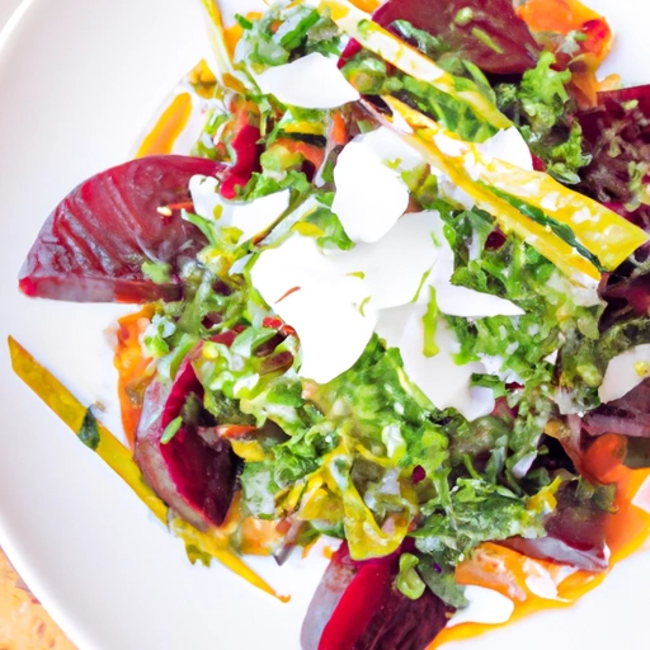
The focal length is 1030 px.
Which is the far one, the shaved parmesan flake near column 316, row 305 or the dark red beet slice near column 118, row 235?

dark red beet slice

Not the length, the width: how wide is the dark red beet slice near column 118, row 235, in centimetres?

3.9

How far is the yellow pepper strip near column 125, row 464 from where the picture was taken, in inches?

11.7

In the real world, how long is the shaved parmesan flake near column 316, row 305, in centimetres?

3.2

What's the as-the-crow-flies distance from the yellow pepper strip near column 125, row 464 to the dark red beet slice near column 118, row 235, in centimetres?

6.6

